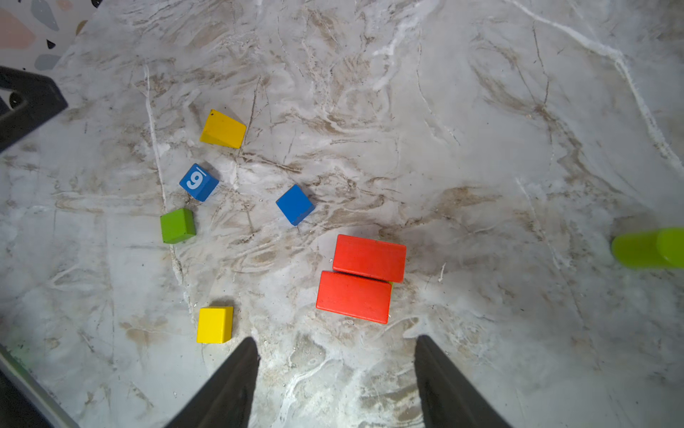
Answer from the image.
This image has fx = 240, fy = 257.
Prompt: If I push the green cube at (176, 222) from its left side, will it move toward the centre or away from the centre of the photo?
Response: Toward the centre

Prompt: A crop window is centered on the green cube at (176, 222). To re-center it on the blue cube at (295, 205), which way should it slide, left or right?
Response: Right

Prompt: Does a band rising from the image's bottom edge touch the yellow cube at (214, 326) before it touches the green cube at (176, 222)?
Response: Yes

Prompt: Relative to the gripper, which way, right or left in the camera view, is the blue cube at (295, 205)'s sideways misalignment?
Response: Left

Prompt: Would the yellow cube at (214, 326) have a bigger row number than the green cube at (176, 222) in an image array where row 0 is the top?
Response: Yes

